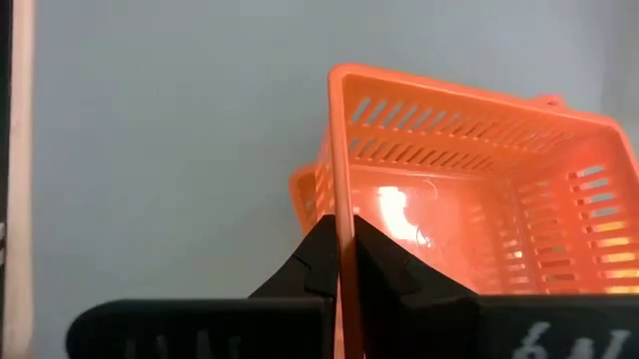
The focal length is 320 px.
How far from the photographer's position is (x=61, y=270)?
21.8cm

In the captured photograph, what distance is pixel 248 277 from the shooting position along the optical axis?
8.74 inches

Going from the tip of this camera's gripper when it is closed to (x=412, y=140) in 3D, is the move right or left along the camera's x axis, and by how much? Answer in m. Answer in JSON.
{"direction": "right", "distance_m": 0.036}

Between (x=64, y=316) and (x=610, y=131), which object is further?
(x=64, y=316)

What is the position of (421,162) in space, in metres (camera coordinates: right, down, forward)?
(0.056, -0.009, 0.176)

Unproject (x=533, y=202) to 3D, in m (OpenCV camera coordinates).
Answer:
(0.125, 0.014, 0.187)

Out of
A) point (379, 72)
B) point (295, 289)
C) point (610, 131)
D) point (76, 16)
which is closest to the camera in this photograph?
point (295, 289)

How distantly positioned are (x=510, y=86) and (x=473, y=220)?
0.356 ft

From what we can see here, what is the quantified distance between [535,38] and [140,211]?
30.0 cm

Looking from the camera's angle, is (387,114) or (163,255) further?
(163,255)

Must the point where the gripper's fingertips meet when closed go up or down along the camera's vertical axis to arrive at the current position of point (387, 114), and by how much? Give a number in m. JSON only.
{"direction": "up", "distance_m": 0.046}

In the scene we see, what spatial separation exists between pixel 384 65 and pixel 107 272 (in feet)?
0.77

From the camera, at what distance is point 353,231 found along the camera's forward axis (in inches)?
3.62

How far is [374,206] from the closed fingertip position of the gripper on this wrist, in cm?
6.5

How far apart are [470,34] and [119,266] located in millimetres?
290

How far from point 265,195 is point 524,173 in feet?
0.53

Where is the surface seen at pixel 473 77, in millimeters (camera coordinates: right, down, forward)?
(109, -70, 226)

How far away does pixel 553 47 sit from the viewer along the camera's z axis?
0.23 meters

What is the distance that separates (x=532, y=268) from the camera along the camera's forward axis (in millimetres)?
184

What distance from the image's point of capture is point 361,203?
0.17m

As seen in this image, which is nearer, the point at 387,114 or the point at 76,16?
the point at 387,114

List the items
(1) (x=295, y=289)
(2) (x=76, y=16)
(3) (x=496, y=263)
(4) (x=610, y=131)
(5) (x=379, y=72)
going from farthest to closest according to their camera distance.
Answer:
(2) (x=76, y=16) > (3) (x=496, y=263) > (4) (x=610, y=131) > (5) (x=379, y=72) > (1) (x=295, y=289)

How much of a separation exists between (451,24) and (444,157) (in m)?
0.11

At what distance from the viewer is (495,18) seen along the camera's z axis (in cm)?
22.7

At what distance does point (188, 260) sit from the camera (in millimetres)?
221

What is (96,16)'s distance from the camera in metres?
0.22

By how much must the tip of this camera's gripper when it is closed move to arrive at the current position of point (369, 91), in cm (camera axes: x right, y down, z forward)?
(1.0, -5.2, 1.7)
